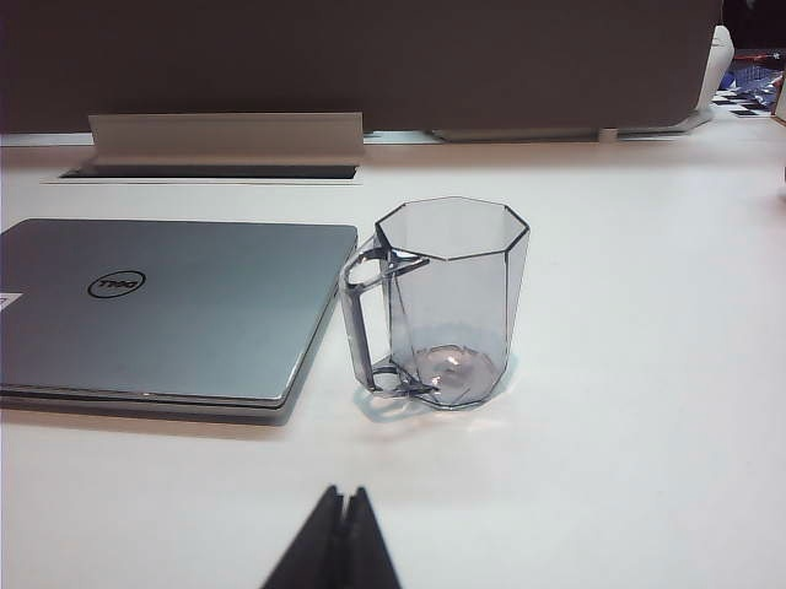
Operator: Distance from the jaw tips to the cup along the approach axis, in mm? Return JSON.
Robot: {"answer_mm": 181}
Operator: Lateral offset, tool tip to the cup, in mm? Return JSON. Positive means right.
Robot: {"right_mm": 30}
Operator: How should I move, left or right, to get my gripper in line with the laptop? Return JSON.
Robot: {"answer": "left"}
Operator: Given the gripper's current pointing direction, how far ahead of the fingertips is the laptop, in mm? Return JSON.
Robot: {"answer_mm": 246}
